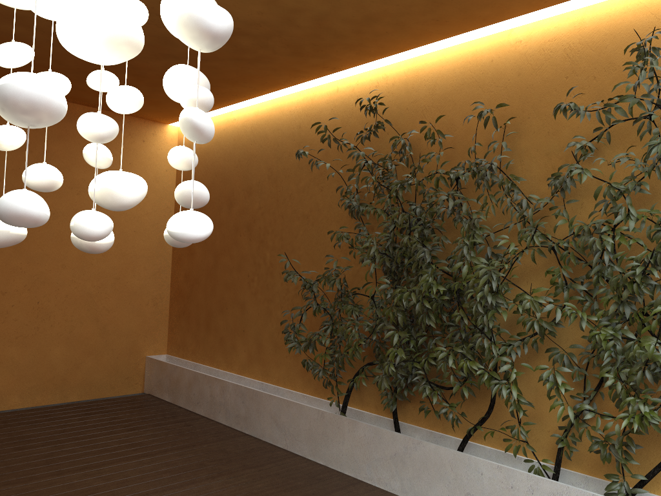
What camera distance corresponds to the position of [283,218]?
510cm

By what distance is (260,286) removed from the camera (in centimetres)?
529

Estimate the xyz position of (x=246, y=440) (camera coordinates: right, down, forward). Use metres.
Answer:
(-0.69, 1.58, 4.72)

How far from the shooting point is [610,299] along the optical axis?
10.0ft

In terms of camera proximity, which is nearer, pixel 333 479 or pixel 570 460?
pixel 570 460

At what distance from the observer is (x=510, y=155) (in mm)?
3529

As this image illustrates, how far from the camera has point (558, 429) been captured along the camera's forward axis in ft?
10.6

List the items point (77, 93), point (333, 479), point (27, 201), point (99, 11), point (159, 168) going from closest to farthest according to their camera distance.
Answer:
1. point (27, 201)
2. point (99, 11)
3. point (333, 479)
4. point (77, 93)
5. point (159, 168)

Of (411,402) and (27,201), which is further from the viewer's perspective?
(411,402)

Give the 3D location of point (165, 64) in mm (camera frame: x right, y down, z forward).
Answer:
(-1296, -1443, 4498)

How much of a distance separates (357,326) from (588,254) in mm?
1493

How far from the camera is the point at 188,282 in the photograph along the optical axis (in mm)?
6219

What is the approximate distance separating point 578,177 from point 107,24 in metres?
2.52

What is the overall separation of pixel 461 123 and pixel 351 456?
7.89ft

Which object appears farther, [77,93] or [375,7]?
[77,93]

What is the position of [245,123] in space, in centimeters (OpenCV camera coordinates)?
(-83, -122, 561)

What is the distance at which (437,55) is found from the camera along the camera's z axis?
3978mm

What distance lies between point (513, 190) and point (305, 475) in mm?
2380

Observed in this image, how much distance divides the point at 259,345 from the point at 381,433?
5.81ft

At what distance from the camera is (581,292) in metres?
3.03

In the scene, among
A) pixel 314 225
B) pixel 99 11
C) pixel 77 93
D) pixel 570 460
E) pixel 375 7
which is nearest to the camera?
pixel 99 11

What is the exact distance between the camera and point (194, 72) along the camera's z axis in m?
1.40

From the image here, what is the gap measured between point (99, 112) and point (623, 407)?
2.70 metres
